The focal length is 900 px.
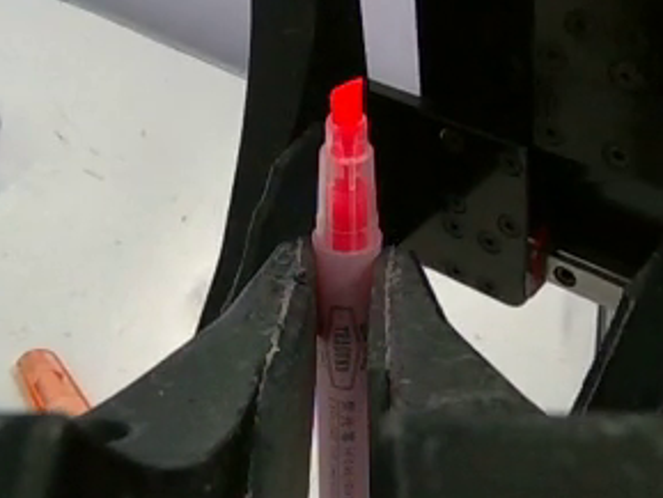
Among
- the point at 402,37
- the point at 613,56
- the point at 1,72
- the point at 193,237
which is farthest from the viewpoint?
the point at 402,37

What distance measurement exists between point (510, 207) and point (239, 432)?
0.435 ft

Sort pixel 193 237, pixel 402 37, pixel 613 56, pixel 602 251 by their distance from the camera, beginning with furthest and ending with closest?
pixel 402 37 > pixel 193 237 > pixel 602 251 > pixel 613 56

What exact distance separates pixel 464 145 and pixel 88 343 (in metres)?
0.37

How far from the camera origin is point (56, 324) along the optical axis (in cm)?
51.8

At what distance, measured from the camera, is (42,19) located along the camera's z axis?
73.2 centimetres

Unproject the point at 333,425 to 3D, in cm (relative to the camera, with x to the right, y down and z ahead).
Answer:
(0.1, 2.7, 14.0)

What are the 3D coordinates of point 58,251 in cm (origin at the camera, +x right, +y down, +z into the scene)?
(-16.5, 0.0, 55.7)

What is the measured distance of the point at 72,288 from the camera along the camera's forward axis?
0.54 meters

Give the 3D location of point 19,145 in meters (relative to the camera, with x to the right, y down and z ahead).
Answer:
(-0.209, -0.070, 0.614)

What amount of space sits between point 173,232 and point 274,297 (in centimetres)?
49.0

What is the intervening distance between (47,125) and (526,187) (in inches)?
20.23

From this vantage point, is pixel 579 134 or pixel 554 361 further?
pixel 554 361

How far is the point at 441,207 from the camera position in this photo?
21.2cm

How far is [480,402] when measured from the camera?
8.4cm

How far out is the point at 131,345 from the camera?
0.52m

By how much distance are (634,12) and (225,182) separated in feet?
1.71

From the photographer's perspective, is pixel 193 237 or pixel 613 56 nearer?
pixel 613 56

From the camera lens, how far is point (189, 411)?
0.271 feet

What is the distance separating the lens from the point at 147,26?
824mm

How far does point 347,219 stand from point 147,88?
603mm

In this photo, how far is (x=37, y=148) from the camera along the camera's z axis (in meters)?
0.62

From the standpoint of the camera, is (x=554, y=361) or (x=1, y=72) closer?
(x=554, y=361)
